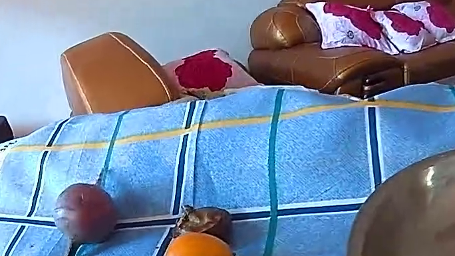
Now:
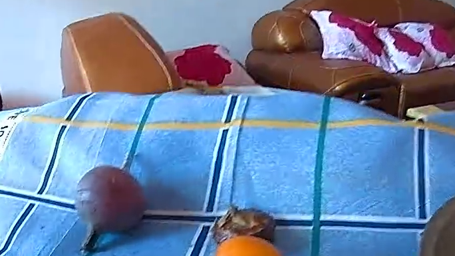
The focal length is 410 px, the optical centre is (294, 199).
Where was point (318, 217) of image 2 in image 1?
[275, 207]
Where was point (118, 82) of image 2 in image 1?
[117, 99]
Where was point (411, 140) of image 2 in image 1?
[362, 120]
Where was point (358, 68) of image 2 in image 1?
[358, 54]
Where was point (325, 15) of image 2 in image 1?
[320, 6]
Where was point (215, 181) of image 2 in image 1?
[179, 185]
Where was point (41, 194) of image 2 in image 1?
[30, 216]
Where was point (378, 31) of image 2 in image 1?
[375, 14]
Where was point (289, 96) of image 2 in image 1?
[249, 93]
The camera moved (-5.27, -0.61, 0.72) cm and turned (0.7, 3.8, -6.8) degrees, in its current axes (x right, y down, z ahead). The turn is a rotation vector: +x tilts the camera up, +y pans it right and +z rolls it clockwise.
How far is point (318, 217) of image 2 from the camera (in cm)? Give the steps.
In image 1: (275, 207)
Lens distortion: small
Corrected for the turn = (275, 207) rotated by (-0.7, -3.8, 6.8) degrees = (247, 208)
Disparity in x = 247 - 318 = -71 px
Pixels from centre = 247 - 294 = -47 px
Depth = (focal length * move right - pixels from centre * move ahead) / disparity = (410 * (-5.27) - (-47) * 0.72) / (-71) = (-2160.7 - (-33.84)) / (-71) = -2126.86 / (-71) = 30.0 cm
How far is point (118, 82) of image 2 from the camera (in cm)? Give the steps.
In image 1: (117, 99)
Lens distortion: too large to triangulate
Estimated depth ≈ 109.5 cm
